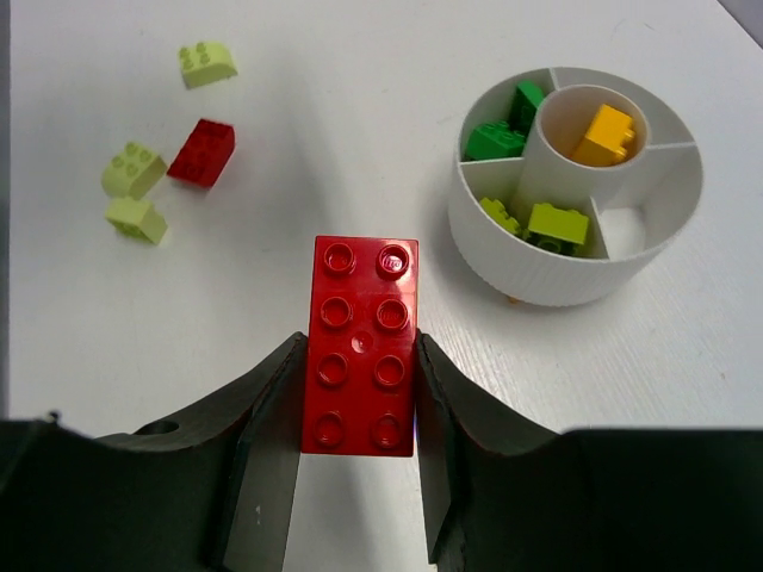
(1) Does the lime brick at pixel (134, 172) measure less than 9 centimetres from side to side?
[A] No
[B] Yes
Solution: [B]
(2) distance from camera to the lime brick at pixel (134, 172)?
[A] 115 centimetres
[B] 66 centimetres
[C] 38 centimetres
Solution: [C]
